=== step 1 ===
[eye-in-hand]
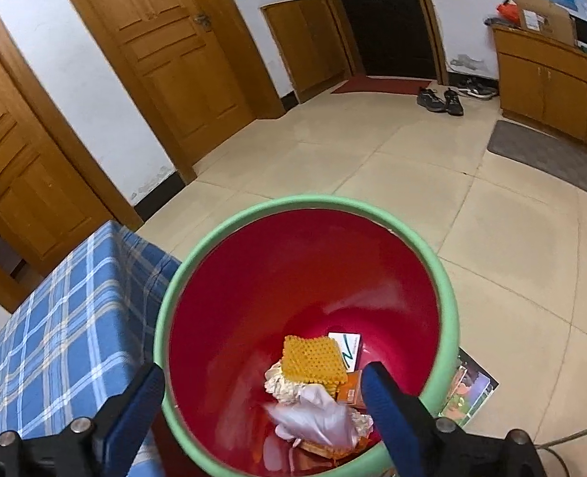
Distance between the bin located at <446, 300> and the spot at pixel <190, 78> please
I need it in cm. around 211.2 centimeters
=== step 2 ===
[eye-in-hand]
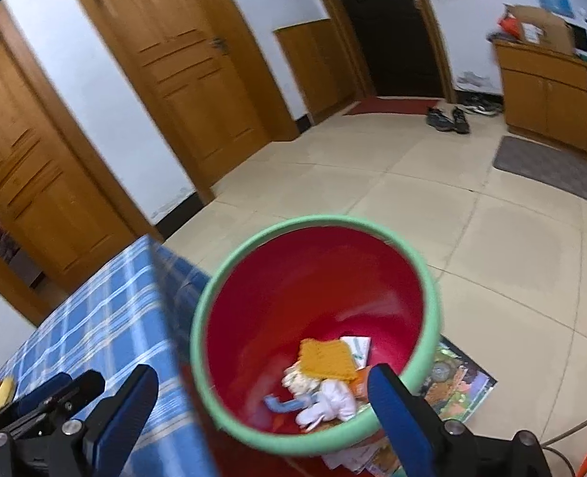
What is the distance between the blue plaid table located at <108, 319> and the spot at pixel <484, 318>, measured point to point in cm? around 86.4 centimeters
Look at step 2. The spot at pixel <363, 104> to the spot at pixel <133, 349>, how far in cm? around 270.0 centimeters
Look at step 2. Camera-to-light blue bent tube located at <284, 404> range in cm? around 36.1 centimeters
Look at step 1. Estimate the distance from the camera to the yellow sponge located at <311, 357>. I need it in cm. around 35.9 centimeters
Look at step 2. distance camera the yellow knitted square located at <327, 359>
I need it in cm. around 39.9 centimeters
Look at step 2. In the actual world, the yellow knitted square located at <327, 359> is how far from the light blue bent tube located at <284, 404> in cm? around 9.1 centimeters
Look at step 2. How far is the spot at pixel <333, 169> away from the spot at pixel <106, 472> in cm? around 166.4 centimeters
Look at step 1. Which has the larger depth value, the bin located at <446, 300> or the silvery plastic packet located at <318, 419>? the silvery plastic packet
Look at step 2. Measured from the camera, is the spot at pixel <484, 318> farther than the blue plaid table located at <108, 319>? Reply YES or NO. YES
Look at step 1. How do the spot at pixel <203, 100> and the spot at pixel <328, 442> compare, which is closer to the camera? the spot at pixel <328, 442>
